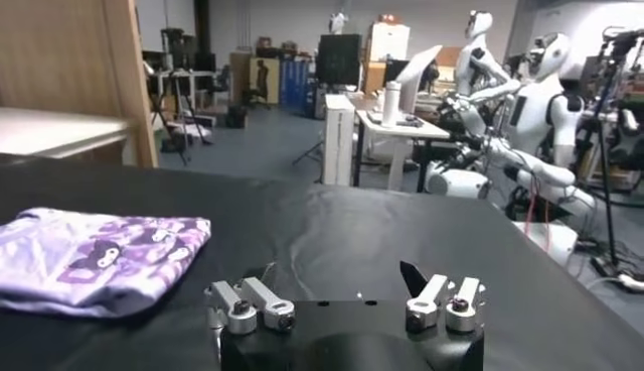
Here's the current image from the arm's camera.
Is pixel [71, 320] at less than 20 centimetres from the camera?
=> No
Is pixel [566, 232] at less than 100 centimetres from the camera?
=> No
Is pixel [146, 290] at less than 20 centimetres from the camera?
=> No
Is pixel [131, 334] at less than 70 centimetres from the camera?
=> Yes
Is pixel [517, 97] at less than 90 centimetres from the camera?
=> No
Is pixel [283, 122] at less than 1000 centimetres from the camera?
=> Yes
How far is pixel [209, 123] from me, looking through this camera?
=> 503 centimetres.
